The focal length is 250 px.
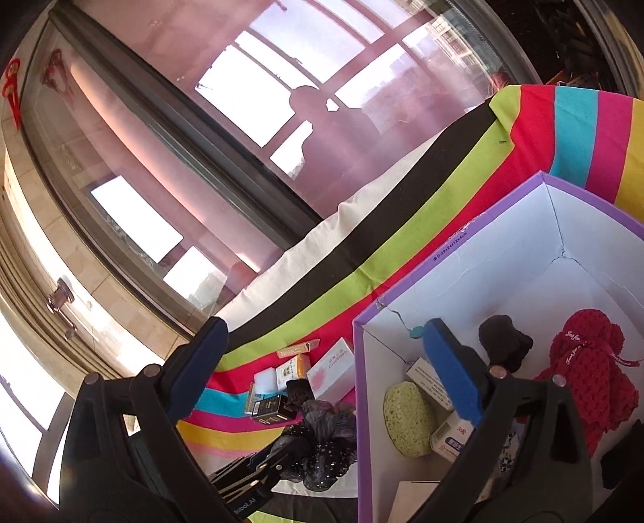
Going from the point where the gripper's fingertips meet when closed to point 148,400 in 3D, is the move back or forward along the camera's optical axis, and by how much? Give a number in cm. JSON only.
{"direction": "back", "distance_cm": 8.1}

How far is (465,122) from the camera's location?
0.248 m

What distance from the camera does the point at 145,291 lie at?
0.602m

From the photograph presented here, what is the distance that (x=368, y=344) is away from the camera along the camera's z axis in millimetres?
222

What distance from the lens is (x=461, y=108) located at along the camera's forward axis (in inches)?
16.15

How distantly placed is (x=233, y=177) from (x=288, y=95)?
0.607 ft

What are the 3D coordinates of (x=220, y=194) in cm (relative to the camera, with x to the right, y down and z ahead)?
(-18.2, -9.5, 39.0)

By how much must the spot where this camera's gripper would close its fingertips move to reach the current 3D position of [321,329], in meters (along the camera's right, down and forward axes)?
(-0.010, 0.100, 0.285)

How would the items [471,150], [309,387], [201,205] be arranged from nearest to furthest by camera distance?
[471,150] < [309,387] < [201,205]

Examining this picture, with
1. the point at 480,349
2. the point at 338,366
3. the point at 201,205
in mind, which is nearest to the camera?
the point at 480,349

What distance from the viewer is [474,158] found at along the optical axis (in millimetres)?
256

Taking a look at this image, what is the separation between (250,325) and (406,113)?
0.542 m

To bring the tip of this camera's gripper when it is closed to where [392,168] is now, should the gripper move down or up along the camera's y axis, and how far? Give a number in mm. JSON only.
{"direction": "up", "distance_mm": 143}

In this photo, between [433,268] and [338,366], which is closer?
[433,268]

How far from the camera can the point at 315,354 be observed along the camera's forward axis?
0.417 metres

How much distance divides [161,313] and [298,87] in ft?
2.308

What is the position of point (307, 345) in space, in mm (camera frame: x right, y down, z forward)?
(-33, 161, 397)

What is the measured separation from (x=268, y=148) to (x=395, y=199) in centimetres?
25.9

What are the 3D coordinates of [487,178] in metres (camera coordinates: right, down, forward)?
(0.200, -0.090, 0.252)

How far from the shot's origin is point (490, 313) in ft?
0.750

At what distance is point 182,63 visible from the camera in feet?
1.094

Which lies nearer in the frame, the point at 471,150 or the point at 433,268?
the point at 433,268

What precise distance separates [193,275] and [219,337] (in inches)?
28.26

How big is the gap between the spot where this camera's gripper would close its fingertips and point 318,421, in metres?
0.131

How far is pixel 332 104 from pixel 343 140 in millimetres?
75

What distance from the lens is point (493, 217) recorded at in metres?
0.184

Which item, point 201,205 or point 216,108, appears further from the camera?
point 201,205
